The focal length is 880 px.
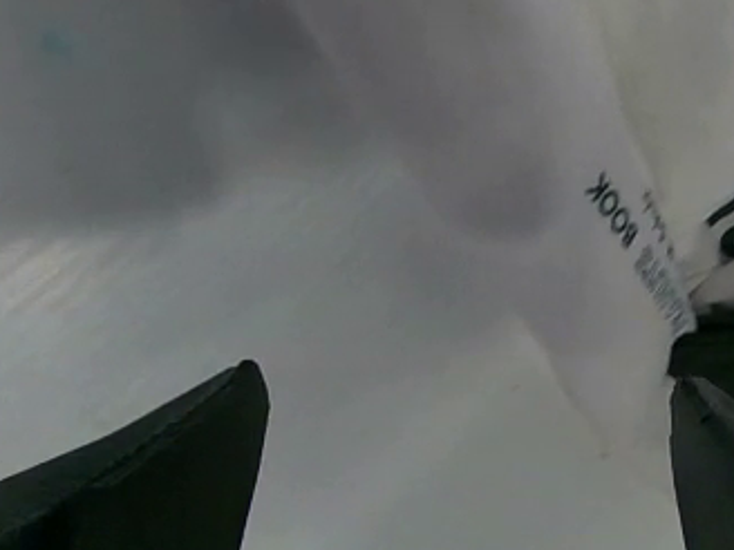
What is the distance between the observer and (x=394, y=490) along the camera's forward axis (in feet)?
0.779

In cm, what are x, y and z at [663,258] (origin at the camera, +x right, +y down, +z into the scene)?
(7.0, -0.4, 19.9)

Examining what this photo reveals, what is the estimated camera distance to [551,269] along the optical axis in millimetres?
186

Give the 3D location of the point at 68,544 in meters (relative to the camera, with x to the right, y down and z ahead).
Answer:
(-0.028, 0.026, 0.089)

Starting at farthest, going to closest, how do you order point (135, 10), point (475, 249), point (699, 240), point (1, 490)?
point (699, 240) > point (475, 249) > point (135, 10) > point (1, 490)

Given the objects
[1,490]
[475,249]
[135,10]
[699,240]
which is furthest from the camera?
[699,240]

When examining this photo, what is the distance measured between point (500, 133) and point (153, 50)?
0.213 ft

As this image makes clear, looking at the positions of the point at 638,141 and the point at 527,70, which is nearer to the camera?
the point at 527,70

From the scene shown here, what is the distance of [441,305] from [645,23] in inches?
3.14

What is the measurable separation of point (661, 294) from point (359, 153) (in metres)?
0.080

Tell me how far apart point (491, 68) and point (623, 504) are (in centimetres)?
17.3

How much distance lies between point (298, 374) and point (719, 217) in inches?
4.59

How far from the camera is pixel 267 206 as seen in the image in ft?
0.603

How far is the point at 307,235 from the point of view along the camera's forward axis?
7.48 inches

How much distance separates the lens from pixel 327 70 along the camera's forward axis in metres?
0.173

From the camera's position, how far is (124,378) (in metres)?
0.192

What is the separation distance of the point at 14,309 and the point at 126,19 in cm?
5.9

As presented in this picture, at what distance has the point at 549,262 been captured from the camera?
184 mm

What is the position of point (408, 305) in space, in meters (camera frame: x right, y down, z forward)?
(0.010, 0.007, 0.208)

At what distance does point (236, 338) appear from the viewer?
0.196 m

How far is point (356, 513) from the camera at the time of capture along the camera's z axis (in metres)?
0.236

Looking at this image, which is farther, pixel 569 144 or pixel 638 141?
pixel 638 141

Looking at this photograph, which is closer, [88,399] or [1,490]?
[1,490]
